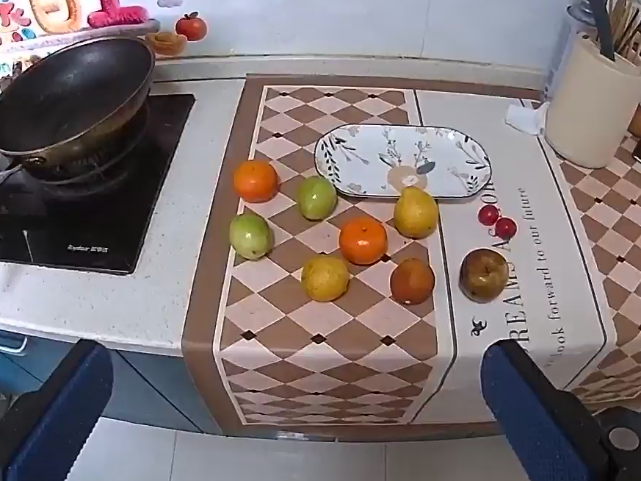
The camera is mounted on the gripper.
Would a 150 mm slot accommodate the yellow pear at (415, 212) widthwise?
yep
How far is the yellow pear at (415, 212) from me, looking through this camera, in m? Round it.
0.57 m from the camera.
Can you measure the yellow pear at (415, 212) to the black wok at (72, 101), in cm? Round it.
62 cm
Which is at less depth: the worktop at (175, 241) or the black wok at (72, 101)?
I'd say the worktop.
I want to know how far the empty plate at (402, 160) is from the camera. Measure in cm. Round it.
It's 70 cm away.
